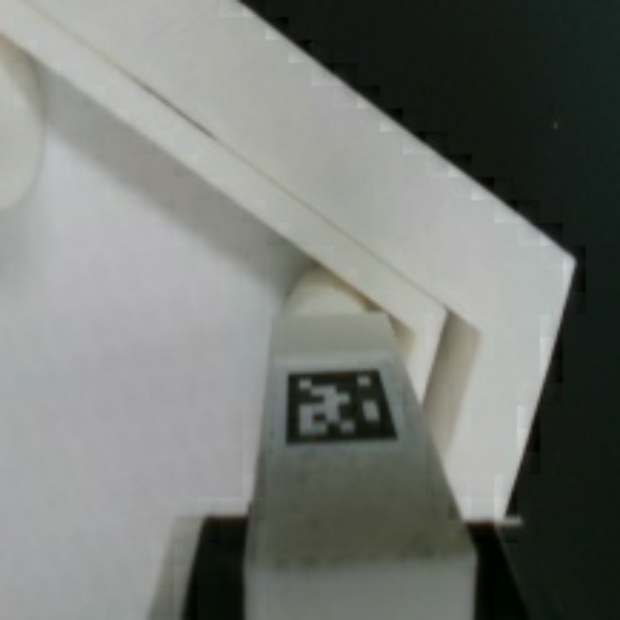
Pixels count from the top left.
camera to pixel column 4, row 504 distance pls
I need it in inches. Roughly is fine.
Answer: It's about 6 inches away.
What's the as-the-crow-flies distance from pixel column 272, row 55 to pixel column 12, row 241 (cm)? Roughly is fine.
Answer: Looks like 9 centimetres.
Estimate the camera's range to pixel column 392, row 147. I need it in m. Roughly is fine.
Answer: The camera is 0.12 metres from pixel column 392, row 147.
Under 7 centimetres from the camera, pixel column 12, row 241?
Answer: No
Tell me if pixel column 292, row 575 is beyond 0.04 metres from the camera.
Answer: Yes
